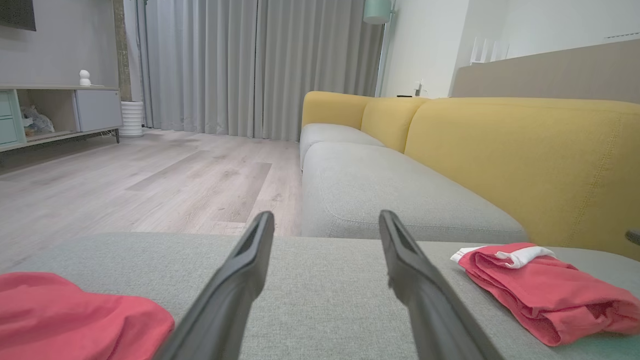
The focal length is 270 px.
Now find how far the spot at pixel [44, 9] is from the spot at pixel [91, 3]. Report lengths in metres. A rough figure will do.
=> 0.56 metres
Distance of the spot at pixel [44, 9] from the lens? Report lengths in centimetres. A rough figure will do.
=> 199 centimetres
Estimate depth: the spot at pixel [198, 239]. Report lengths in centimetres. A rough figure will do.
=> 39 centimetres
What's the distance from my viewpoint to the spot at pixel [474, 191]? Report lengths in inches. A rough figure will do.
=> 38 inches
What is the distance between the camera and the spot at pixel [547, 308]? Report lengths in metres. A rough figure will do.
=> 0.25 metres
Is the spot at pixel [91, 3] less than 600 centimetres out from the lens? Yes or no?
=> yes
